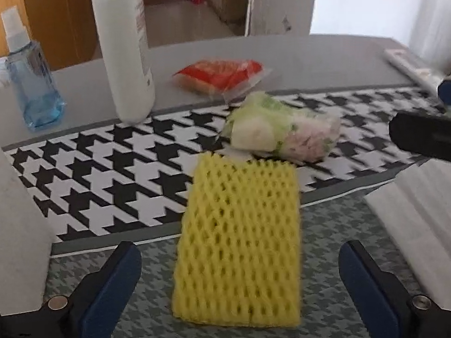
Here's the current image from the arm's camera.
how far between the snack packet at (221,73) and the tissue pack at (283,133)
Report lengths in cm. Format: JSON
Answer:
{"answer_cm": 10.5}
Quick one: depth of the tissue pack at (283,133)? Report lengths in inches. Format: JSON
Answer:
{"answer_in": 8.0}
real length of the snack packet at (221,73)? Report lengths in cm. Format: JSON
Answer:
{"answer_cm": 9.1}
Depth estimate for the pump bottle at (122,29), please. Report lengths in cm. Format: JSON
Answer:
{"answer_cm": 18.3}
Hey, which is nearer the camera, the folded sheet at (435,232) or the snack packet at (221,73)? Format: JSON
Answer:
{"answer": "folded sheet"}
